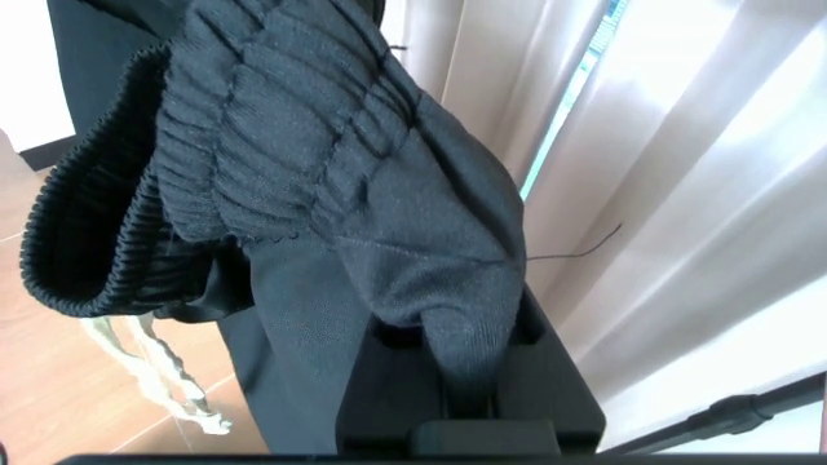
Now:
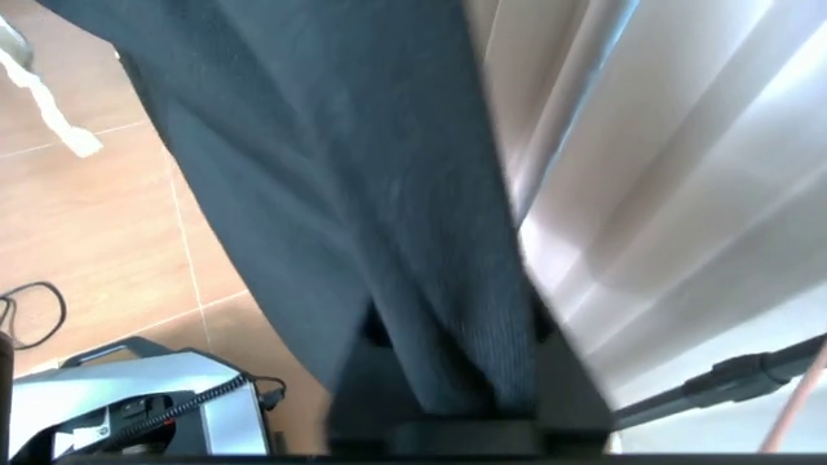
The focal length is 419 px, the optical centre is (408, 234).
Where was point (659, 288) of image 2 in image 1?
[622, 315]
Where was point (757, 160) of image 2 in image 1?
[692, 215]
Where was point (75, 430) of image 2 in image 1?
out of view
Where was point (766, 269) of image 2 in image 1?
[712, 298]
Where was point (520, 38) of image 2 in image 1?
[467, 114]
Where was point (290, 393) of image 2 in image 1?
out of view
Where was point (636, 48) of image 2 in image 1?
[580, 131]
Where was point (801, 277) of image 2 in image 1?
[742, 305]
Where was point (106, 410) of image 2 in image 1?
out of view
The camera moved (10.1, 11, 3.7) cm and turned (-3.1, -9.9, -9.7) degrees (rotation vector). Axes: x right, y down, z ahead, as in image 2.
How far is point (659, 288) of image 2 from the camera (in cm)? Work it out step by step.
Same point in image 1: (622, 315)
Lens distortion: small
With the camera's turn undone = (622, 315) rotated by (3.1, 9.9, 9.7) degrees = (702, 344)
Shift in y = 344 - 288 = 56 px
Pixels from centre = 344 - 234 = 110 px
Depth = (focal length × move down - pixels from centre × move ahead) / shift = (419 × 11 - 110 × 3.7) / 56 = (4609 - 407) / 56 = 4202 / 56 = 75.0 cm
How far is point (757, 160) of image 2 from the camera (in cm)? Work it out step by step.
Same point in image 1: (692, 215)
Lens distortion: small
With the camera's turn undone = (692, 215) rotated by (3.1, 9.9, 9.7) degrees = (814, 250)
Shift in y = 250 - 160 = 90 px
Pixels from centre = 250 - 234 = 16 px
Depth = (focal length × move down - pixels from centre × move ahead) / shift = (419 × 11 - 16 × 3.7) / 90 = (4609 - 59.2) / 90 = 4549.8 / 90 = 50.6 cm
